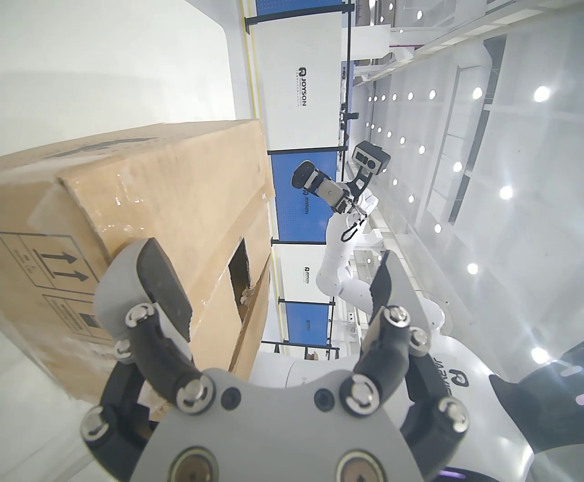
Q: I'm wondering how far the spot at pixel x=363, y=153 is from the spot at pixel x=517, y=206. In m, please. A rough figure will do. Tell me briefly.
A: Straight line: 4.9 metres.
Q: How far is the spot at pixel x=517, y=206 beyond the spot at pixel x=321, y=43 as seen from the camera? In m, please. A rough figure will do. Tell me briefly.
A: Roughly 1.2 metres farther from the camera.
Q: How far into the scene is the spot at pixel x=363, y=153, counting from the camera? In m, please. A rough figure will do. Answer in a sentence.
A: The depth is 0.4 metres.
